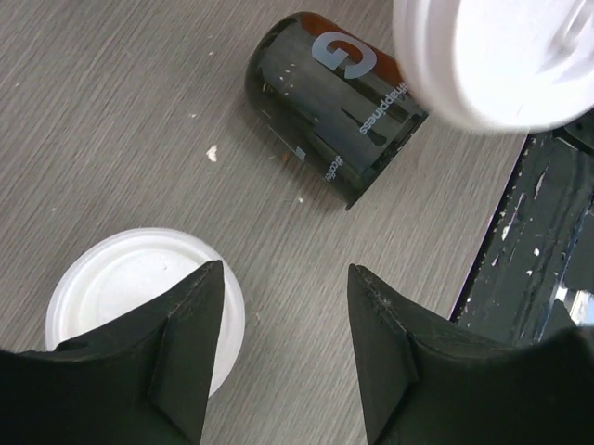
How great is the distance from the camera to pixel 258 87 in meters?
0.217

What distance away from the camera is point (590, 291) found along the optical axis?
294 millimetres

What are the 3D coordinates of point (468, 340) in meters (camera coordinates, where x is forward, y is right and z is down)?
(0.079, 0.034, 0.023)

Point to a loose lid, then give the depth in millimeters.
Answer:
(130, 286), 196 millimeters

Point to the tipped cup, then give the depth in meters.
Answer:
[329,111], 0.198 meters

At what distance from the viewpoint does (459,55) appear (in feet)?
0.346

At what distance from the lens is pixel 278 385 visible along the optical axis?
24.1 cm

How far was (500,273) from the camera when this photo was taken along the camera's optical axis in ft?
0.934

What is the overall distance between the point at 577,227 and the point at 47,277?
0.361m

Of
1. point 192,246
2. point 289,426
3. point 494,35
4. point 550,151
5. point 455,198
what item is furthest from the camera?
point 550,151

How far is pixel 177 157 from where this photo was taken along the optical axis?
248 millimetres

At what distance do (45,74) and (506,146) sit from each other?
1.036 ft

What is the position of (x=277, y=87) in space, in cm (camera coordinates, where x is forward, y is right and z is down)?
(20.9, -1.0, -7.0)

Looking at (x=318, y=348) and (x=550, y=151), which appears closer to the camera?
(x=318, y=348)

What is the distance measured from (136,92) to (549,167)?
30.1 centimetres

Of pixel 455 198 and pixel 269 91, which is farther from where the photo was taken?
pixel 455 198

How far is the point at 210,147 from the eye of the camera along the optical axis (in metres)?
0.253

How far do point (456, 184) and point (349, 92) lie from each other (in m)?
0.132

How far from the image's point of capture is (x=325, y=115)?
0.655 ft
